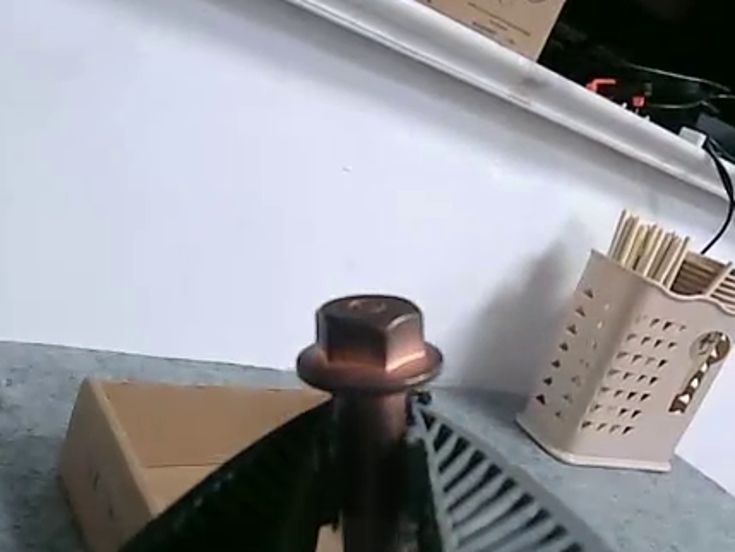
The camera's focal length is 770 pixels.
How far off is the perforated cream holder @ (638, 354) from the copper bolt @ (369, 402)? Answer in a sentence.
From the copper bolt @ (369, 402) to the perforated cream holder @ (638, 354) it is 0.518 m.
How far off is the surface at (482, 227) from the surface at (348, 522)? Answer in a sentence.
From the surface at (348, 522) to the surface at (482, 227) it is 0.509 m.
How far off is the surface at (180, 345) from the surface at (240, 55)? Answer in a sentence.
From the surface at (240, 55) to the surface at (180, 345) it is 0.195 m.
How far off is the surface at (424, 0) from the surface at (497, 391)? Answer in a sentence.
From the surface at (497, 391) to the surface at (424, 0) it is 0.354 m.
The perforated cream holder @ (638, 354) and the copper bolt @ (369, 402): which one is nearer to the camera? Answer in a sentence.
Between the copper bolt @ (369, 402) and the perforated cream holder @ (638, 354), the nearer to the camera turns out to be the copper bolt.
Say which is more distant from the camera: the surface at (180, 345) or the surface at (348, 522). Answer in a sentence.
Between the surface at (180, 345) and the surface at (348, 522), the more distant from the lens is the surface at (180, 345).
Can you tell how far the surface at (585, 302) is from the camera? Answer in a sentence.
The camera is separated from the surface at (585, 302) by 0.616 m.
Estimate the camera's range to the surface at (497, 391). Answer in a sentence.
The estimated depth of the surface at (497, 391) from the camera is 0.707 m.
